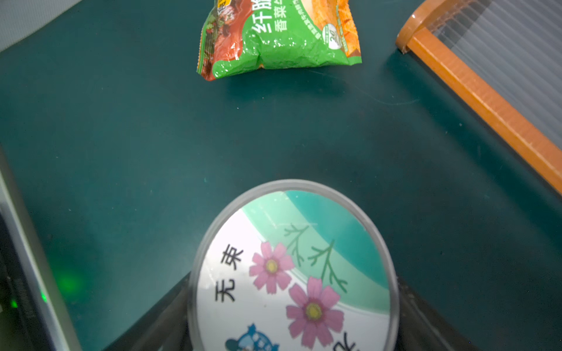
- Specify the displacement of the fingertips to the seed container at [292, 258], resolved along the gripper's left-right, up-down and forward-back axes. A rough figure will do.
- right: 1 mm, up: 28 mm, back: 11 mm
